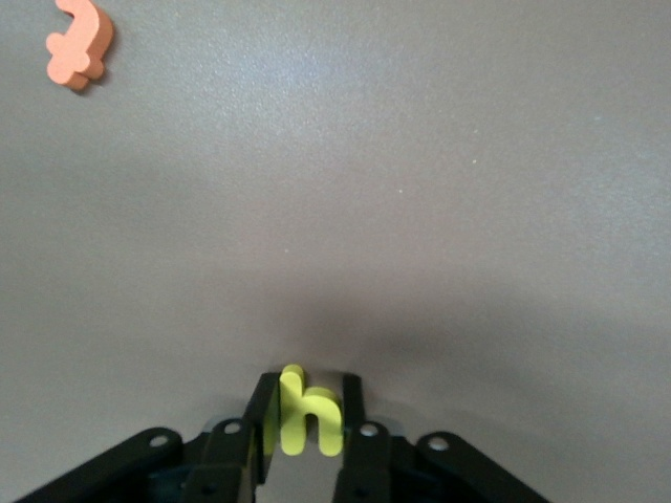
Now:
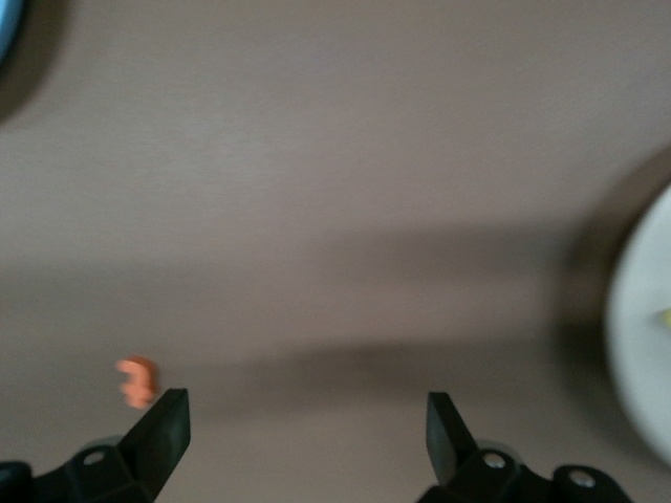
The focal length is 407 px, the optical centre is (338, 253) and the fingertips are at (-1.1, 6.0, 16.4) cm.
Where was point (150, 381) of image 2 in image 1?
[104, 47]
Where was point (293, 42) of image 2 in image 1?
out of view
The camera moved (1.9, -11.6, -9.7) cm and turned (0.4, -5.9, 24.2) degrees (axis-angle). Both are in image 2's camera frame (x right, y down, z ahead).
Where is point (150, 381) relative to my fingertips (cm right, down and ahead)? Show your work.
Match in image 1: (104, 47)
Lens distortion: small
Without the rotation = (104, 47) rotated by (-0.4, 5.9, -24.2) degrees = (98, 161)
Shift in y = 161 - 381 = -220 px
Pixels from centre = 161 - 253 = -92 px
Depth = (focal length · move down - pixels from centre · move ahead) / shift = (407 · (-11.6) - (-92) · (-9.7)) / (-220) = (-4721.2 - 892.4) / (-220) = -5613.6 / (-220) = 25.5 cm
Right of the camera = (x - centre x) · depth / focal length = (150 - 338) · 25.5 / 407 = -11.8 cm
Down from the camera = (y - centre y) · depth / focal length = (381 - 253) · 25.5 / 407 = 8.0 cm
Offset = (right, down, depth) - fingertips = (-11.8, 8.0, 25.5) - (-1.1, 6.0, 16.4) = (-10.7, 2.0, 9.1) cm
Between the fingers? no
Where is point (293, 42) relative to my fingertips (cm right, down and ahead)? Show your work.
Match in image 1: out of view, so can't triangulate
Depth by eye ≈ 21.7 cm
Right of the camera = (x - centre x) · depth / focal length = (293 - 338) · 21.7 / 407 = -2.4 cm
Down from the camera = (y - centre y) · depth / focal length = (42 - 253) · 21.7 / 407 = -11.2 cm
Offset = (right, down, depth) - fingertips = (-2.4, -11.2, 21.7) - (-1.1, 6.0, 16.4) = (-1.3, -17.2, 5.3) cm
Between the fingers? no
